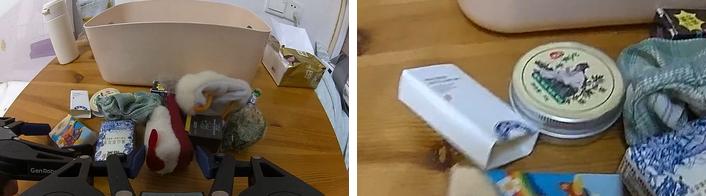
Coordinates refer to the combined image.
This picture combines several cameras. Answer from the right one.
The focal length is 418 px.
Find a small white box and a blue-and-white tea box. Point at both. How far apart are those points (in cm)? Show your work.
Small white box: pixel (463, 111), depth ≈ 16.6 cm
Blue-and-white tea box: pixel (703, 195), depth ≈ 14.5 cm
Difference across the image ≈ 9.8 cm
Depth difference = 16.6 - 14.5 = 2.1 cm
Total distance = √(difference across the image² + depth difference²) = √(9.8² + 2.1²) = 10.0 cm
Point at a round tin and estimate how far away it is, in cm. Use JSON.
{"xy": [567, 86], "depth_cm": 18.3}
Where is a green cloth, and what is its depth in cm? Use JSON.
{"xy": [692, 83], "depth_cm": 13.7}
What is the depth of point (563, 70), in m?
0.19
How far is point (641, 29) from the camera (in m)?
0.24
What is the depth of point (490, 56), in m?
0.23
